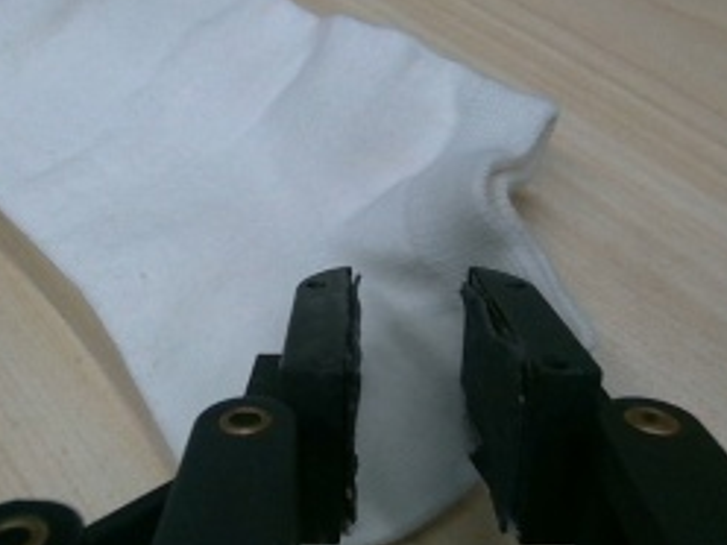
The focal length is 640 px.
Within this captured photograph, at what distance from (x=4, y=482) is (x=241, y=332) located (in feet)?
0.184

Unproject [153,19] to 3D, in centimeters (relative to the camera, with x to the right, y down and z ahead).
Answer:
(-5.1, -6.1, 15.3)

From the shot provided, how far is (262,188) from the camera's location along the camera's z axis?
0.399 feet

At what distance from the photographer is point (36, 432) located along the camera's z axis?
0.118 meters

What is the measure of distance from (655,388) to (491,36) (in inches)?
3.53

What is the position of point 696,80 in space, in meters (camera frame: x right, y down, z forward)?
(0.074, -0.043, 0.142)

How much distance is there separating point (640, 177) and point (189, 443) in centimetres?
10.8

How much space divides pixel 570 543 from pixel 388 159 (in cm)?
7.1

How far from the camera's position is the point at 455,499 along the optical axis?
0.090 metres

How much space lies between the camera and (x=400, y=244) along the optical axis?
0.104 metres

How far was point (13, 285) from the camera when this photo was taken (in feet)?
0.434

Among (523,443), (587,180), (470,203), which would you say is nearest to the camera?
(523,443)

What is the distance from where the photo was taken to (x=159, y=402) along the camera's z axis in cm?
9.9

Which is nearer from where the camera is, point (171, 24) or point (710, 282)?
point (710, 282)

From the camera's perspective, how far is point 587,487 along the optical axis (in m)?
0.070

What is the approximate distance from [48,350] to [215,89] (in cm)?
6.5

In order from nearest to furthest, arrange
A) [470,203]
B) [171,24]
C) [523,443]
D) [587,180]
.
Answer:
[523,443] → [470,203] → [587,180] → [171,24]

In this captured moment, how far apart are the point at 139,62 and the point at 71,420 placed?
82mm

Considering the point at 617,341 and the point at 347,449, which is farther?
the point at 617,341

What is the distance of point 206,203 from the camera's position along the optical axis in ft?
0.398

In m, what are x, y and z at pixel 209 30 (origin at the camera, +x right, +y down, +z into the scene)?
(-0.036, -0.057, 0.150)

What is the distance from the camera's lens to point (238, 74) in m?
0.142

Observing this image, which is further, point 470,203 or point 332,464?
point 470,203
